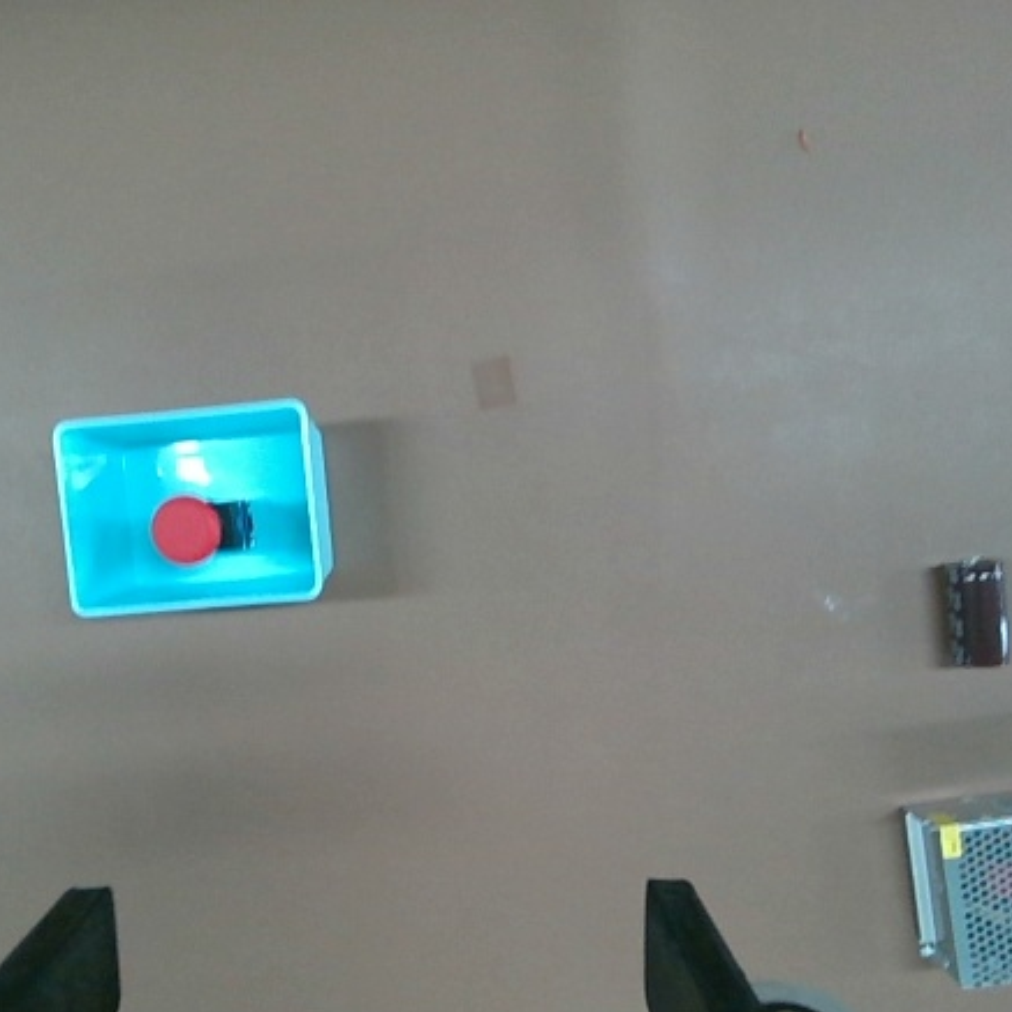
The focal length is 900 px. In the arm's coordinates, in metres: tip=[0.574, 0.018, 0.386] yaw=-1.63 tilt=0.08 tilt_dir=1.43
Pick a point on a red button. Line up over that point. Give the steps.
Red button: at (186, 522)
Where the gripper would land: (478, 613)
Offset right in the image: about -0.154 m
Offset up in the image: about 0.061 m
Image right, in the arm's axes = (cos(yaw), sin(yaw)) = (cos(-1.63), sin(-1.63)) = (-0.059, -0.998)
Image up, in the arm's axes = (-sin(yaw), cos(yaw)) = (0.998, -0.059)
Move = offset right * image right + offset up * image up = -0.154 * (-0.059, -0.998) + 0.061 * (0.998, -0.059) = (0.070, 0.150) m
New position = tip + move = (0.574, 0.018) + (0.070, 0.150) = (0.644, 0.168) m
Length of the move = sqrt(0.070^2 + 0.150^2) = 0.166 m
Lined up already (within 0.02 m)? 0.166 >= 0.02, so no
